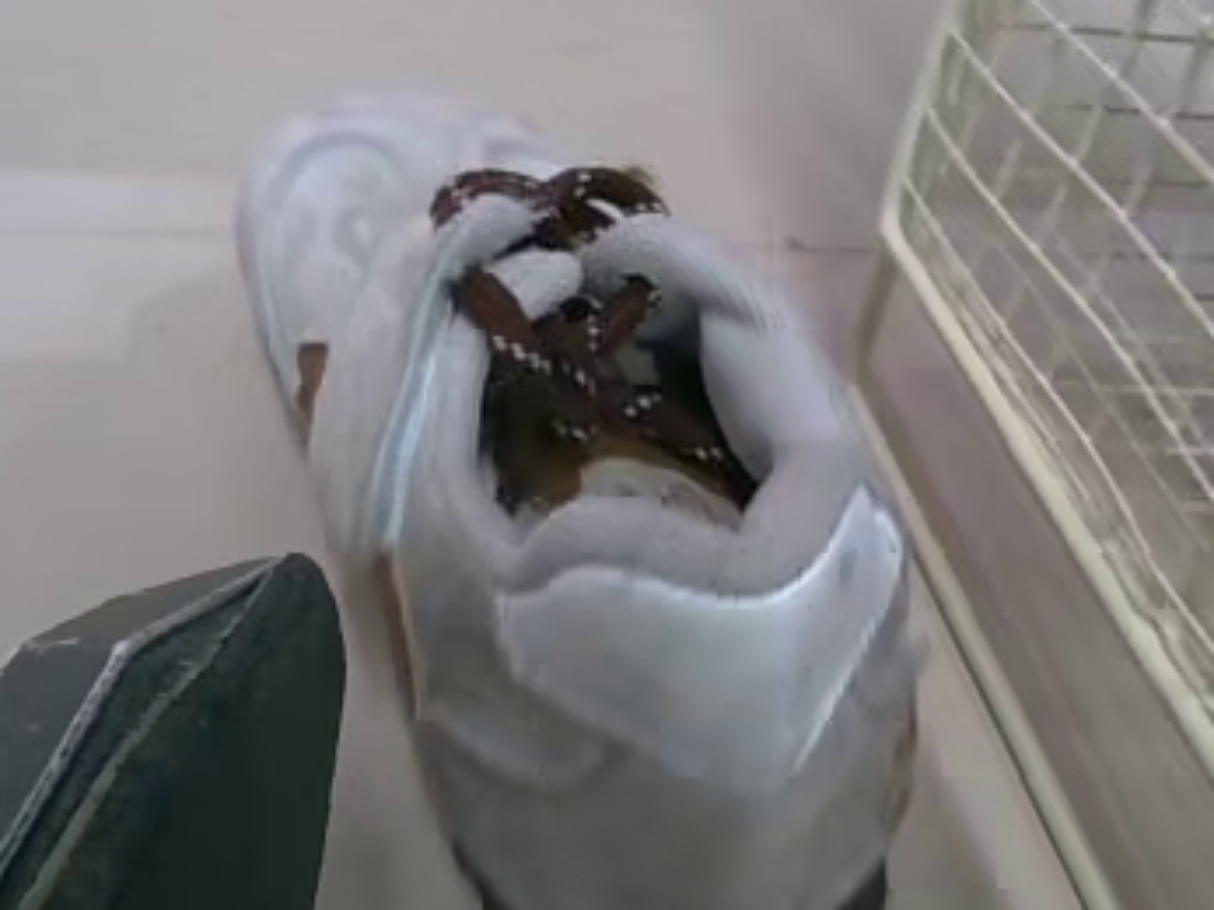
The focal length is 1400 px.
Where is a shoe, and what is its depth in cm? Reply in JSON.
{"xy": [596, 470], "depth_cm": 15.5}
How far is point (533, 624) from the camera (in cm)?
13.1
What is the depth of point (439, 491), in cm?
14.4
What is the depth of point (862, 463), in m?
0.141
